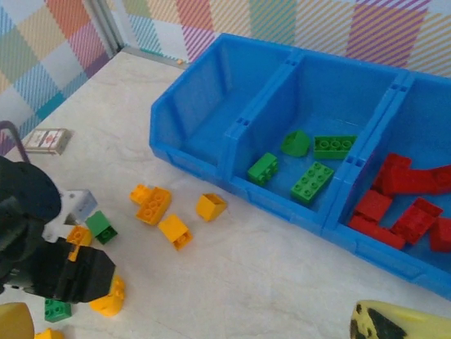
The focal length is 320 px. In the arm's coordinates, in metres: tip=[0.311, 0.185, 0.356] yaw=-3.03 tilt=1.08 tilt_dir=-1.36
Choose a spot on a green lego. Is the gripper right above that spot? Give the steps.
Green lego: pixel (317, 176)
Going straight down, the gripper lands: below the picture
Gap right in the picture ~ 0.135 m
Gap up in the picture ~ 0.272 m
Picture right, in the arm's axes = (cos(yaw), sin(yaw)) = (cos(-3.03), sin(-3.03)) = (-0.994, -0.111)
Picture up, in the arm's axes = (-sin(yaw), cos(yaw)) = (0.111, -0.994)
Move = gap right * picture right + gap up * picture up = 0.135 * (-0.994, -0.111) + 0.272 * (0.111, -0.994) = (-0.104, -0.285) m
Target = tip + move = (0.311, 0.185) + (-0.104, -0.285) = (0.207, -0.100) m
Length of the move = sqrt((-0.104)**2 + (-0.285)**2) = 0.303 m
Lined up (within 0.02 m)? 0.303 >= 0.02, so no
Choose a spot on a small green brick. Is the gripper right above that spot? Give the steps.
Small green brick: pixel (57, 310)
Going straight down, the gripper lands: below the picture
Gap right in the picture ~ -0.259 m
Gap up in the picture ~ 0.107 m
Picture right, in the arm's axes = (cos(yaw), sin(yaw)) = (cos(-3.03), sin(-3.03)) = (-0.994, -0.111)
Picture up, in the arm's axes = (-sin(yaw), cos(yaw)) = (0.111, -0.994)
Move = gap right * picture right + gap up * picture up = -0.259 * (-0.994, -0.111) + 0.107 * (0.111, -0.994) = (0.269, -0.078) m
Target = tip + move = (0.311, 0.185) + (0.269, -0.078) = (0.580, 0.107) m
Length of the move = sqrt(0.269**2 + (-0.078)**2) = 0.280 m
Lined up (within 0.02 m)? 0.280 >= 0.02, so no
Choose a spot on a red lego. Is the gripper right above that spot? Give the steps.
Red lego: pixel (419, 217)
Going straight down, the gripper lands: below the picture
Gap right in the picture ~ 0.241 m
Gap up in the picture ~ 0.187 m
Picture right, in the arm's axes = (cos(yaw), sin(yaw)) = (cos(-3.03), sin(-3.03)) = (-0.994, -0.111)
Picture up, in the arm's axes = (-sin(yaw), cos(yaw)) = (0.111, -0.994)
Move = gap right * picture right + gap up * picture up = 0.241 * (-0.994, -0.111) + 0.187 * (0.111, -0.994) = (-0.219, -0.213) m
Target = tip + move = (0.311, 0.185) + (-0.219, -0.213) = (0.092, -0.028) m
Length of the move = sqrt((-0.219)**2 + (-0.213)**2) = 0.305 m
Lined up (within 0.02 m)? 0.305 >= 0.02, so no
